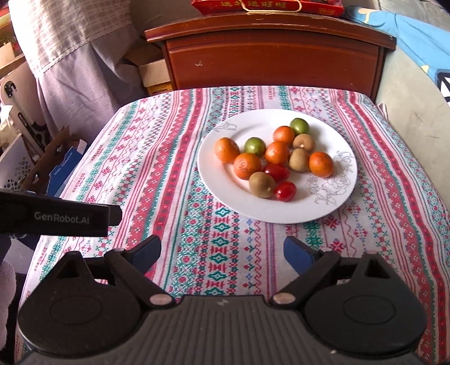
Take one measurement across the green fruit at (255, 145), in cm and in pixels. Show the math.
Actual size ≈ 2.5 cm
Edges: (245, 142), (265, 149)
Size in the image = sqrt((265 - 245)^2 + (149 - 142)^2) = 21 px
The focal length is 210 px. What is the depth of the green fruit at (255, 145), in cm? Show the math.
Depth = focal length * actual size / size in the image = 210 * 2.5 / 21 = 25.0 cm
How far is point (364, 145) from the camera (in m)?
0.265
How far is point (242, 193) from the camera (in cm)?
22.3
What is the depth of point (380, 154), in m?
0.243
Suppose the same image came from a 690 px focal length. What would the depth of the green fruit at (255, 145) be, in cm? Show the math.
Depth = focal length * actual size / size in the image = 690 * 2.5 / 21 = 82.1 cm
